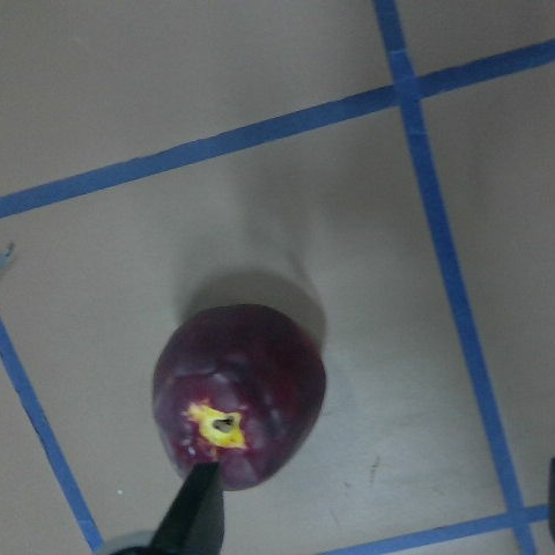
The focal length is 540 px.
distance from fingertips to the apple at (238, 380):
0.07 meters
